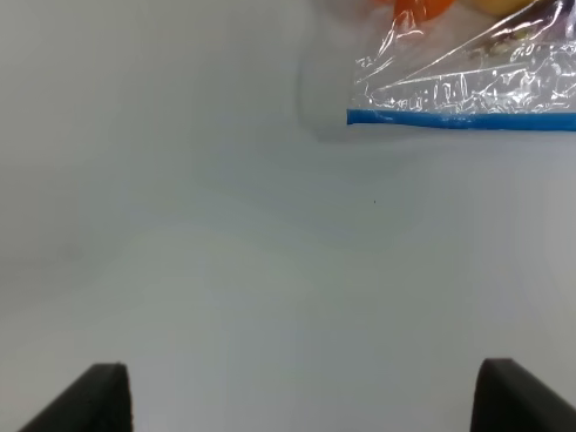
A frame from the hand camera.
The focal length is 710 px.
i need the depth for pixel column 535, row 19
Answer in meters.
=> Pixel column 535, row 19 sits 0.565 m from the camera.
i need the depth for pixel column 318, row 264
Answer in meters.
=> Pixel column 318, row 264 sits 0.441 m from the camera.
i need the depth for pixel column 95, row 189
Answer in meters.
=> Pixel column 95, row 189 sits 0.454 m from the camera.
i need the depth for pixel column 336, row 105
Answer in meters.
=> Pixel column 336, row 105 sits 0.527 m from the camera.
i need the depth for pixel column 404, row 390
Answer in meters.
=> Pixel column 404, row 390 sits 0.397 m from the camera.
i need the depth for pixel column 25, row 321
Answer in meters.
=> Pixel column 25, row 321 sits 0.394 m from the camera.
